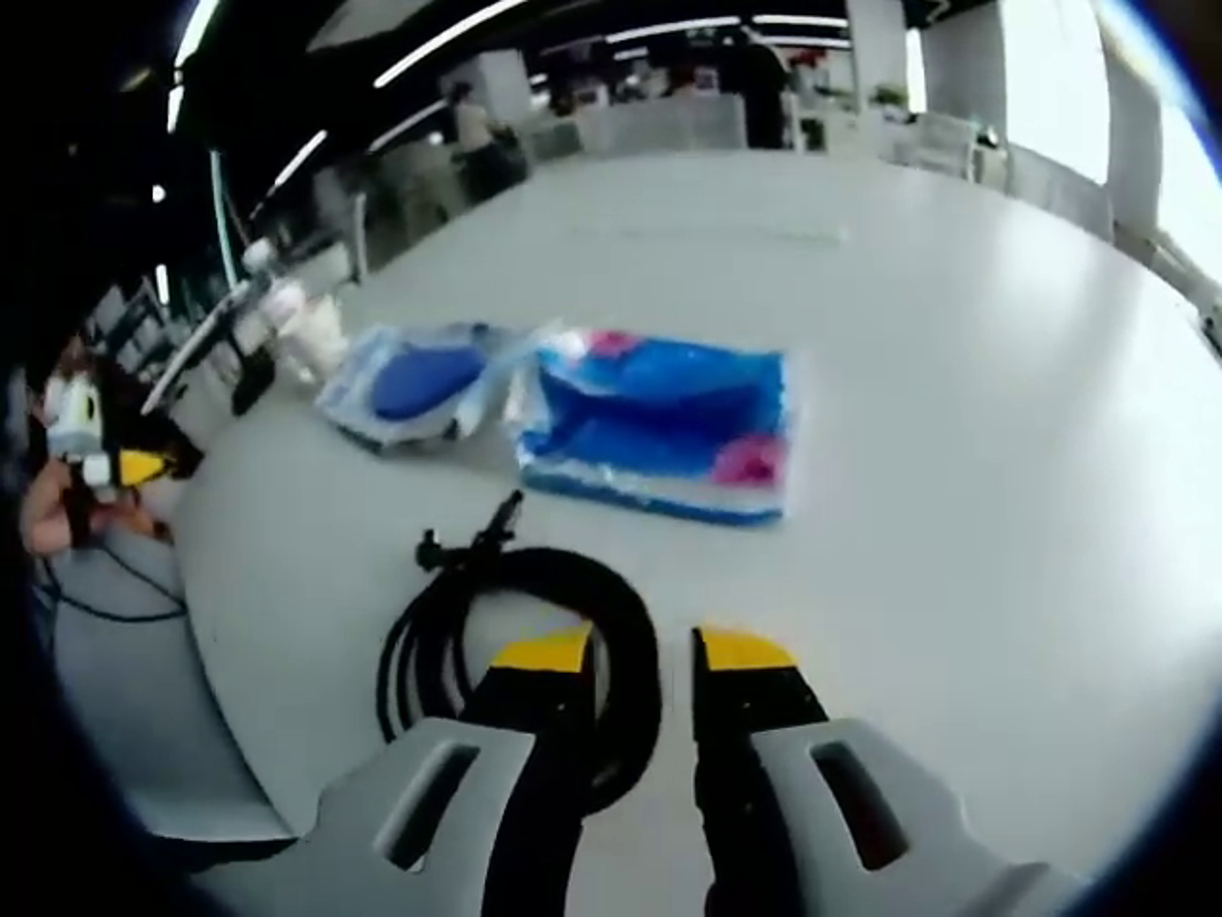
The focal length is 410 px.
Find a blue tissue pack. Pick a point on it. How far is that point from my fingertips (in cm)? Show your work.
Where the fingertips would meet: at (663, 614), depth ≈ 12.8 cm
Blue tissue pack: at (655, 425), depth ≈ 19.4 cm
Forward = object depth − fingertip depth = 19.4 − 12.8 = 6.6 cm
Right of the fingertips ≈ 0.1 cm
Down from the fingertips ≈ -6.7 cm
Straight-line distance = √(forward² + right² + down²) = √(6.6² + 0.1² + (-6.7)²) = 9.4 cm
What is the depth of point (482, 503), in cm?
19.1
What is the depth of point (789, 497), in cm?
16.0
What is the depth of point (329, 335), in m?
0.277
